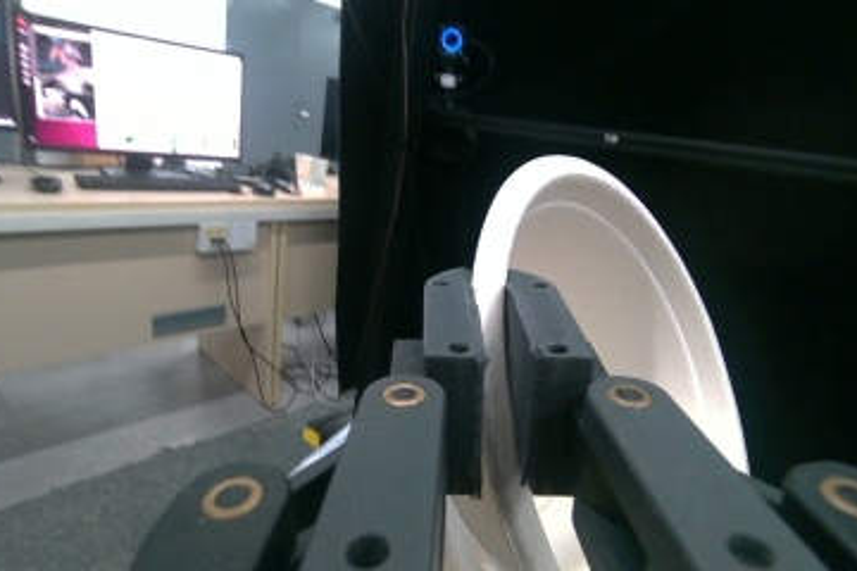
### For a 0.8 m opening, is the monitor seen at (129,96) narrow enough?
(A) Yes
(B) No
(A) Yes

